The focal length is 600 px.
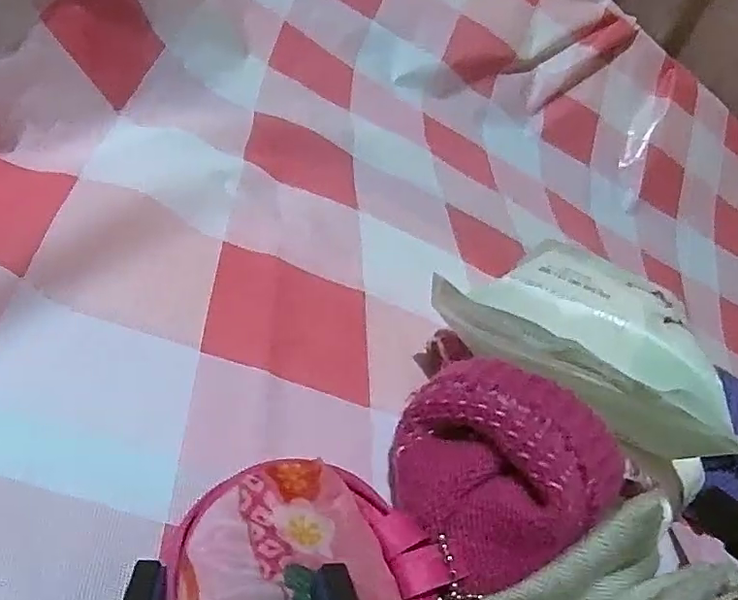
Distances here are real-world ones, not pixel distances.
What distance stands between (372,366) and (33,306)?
0.111 meters

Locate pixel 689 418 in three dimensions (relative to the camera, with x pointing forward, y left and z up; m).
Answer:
(0.173, -0.106, -0.032)

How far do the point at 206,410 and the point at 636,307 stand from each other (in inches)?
5.82

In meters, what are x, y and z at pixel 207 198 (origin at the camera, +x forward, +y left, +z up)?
(0.220, 0.060, 0.040)

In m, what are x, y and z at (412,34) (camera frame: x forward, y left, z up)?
(0.424, -0.041, 0.202)

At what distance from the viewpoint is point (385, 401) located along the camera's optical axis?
19.5 centimetres

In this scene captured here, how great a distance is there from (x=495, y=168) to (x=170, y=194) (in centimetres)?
27.8

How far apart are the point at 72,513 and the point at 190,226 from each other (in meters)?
0.115

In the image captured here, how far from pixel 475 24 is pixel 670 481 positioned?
1.244 ft

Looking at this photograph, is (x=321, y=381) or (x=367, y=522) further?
(x=321, y=381)

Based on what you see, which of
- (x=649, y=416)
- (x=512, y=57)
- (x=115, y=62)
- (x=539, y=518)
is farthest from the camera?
(x=512, y=57)

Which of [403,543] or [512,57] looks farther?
[512,57]

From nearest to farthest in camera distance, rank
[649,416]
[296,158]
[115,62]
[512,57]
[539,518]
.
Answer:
[539,518] → [649,416] → [115,62] → [296,158] → [512,57]

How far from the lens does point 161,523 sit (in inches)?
4.98

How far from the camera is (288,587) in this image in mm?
110

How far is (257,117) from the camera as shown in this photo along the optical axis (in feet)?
0.938

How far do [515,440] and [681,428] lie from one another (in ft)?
0.233

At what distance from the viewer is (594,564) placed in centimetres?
13.3

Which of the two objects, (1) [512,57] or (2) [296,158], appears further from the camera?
(1) [512,57]

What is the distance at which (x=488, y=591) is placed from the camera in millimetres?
134

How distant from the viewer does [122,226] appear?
18.4 centimetres

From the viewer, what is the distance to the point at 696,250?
20.84 inches

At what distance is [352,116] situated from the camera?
35.1 cm
